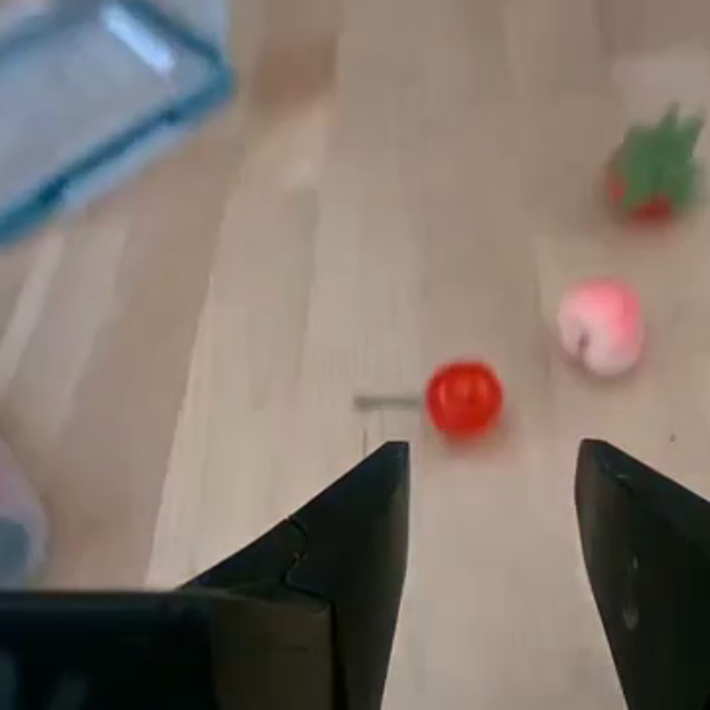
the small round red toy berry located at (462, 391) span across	0.9 inches
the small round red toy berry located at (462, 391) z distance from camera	8.0 inches
